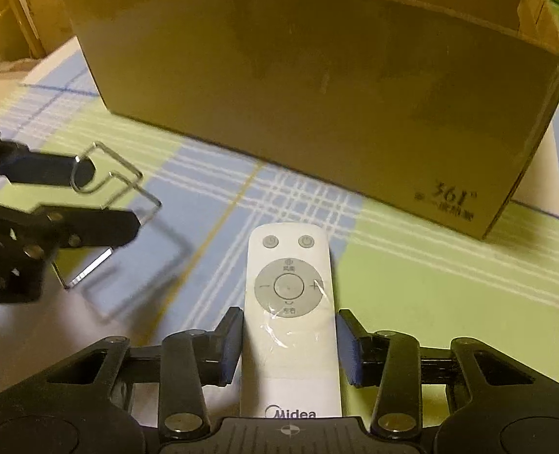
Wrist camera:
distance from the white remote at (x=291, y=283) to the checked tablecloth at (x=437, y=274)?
approx. 0.092 meters
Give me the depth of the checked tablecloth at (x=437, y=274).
approx. 0.189 meters
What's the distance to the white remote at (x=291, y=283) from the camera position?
approx. 0.150 meters
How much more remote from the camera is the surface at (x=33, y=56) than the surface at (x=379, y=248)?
approx. 0.884 meters
